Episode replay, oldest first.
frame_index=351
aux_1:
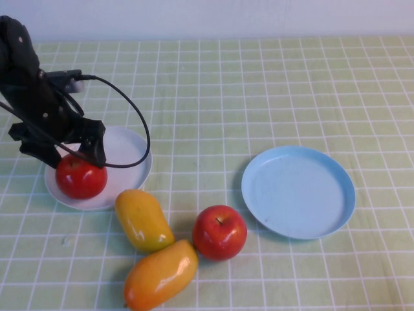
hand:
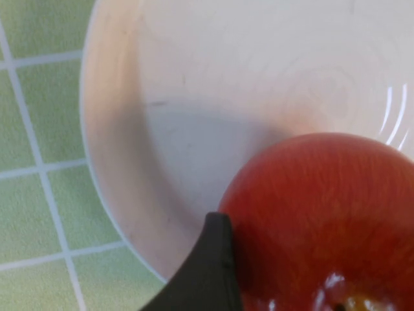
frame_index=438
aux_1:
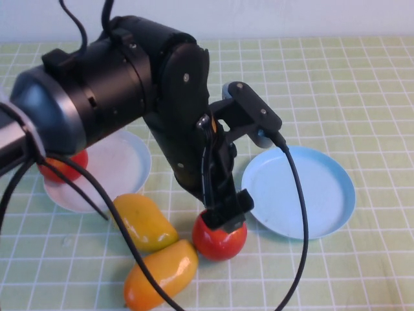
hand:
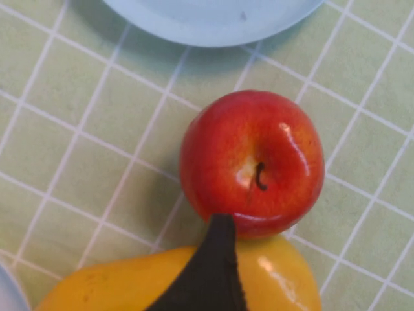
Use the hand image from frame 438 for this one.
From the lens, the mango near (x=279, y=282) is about 222 millimetres away.
